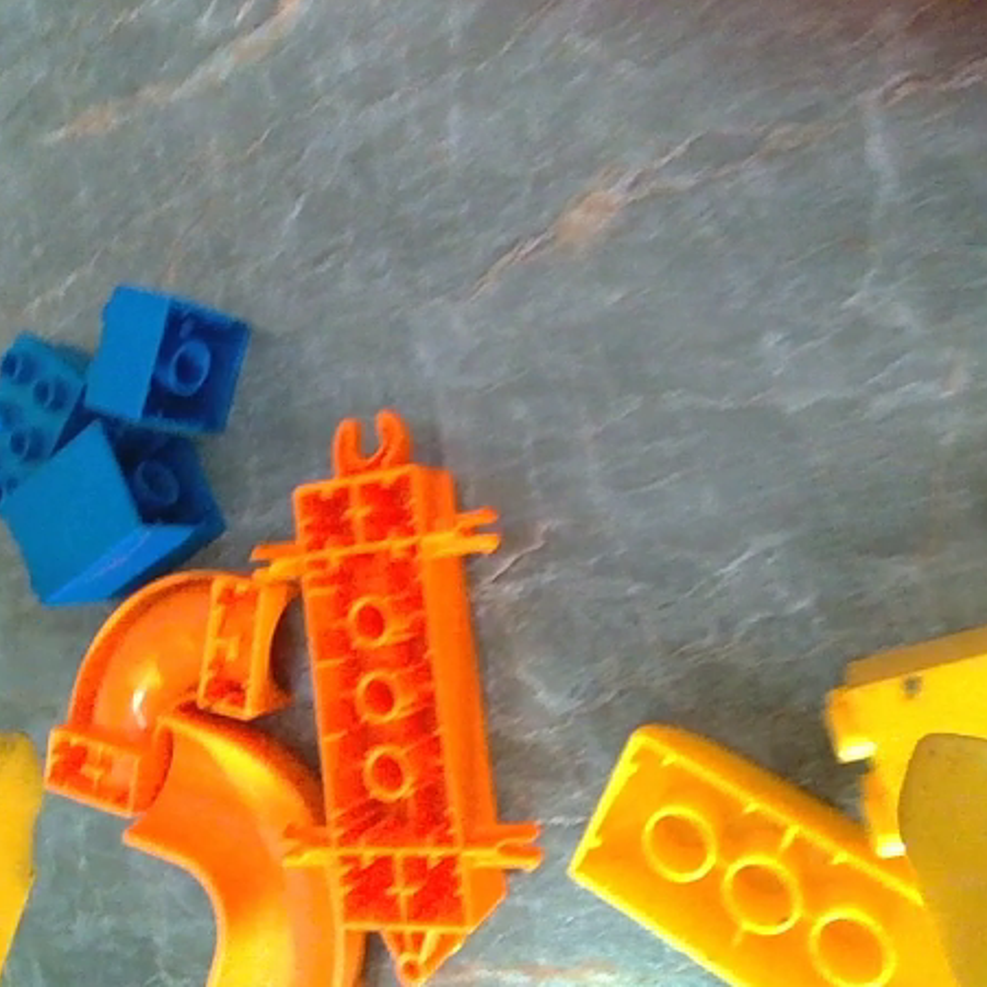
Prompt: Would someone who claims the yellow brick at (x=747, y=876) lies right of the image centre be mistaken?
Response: no

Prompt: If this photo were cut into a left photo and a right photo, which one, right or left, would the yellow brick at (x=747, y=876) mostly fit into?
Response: right

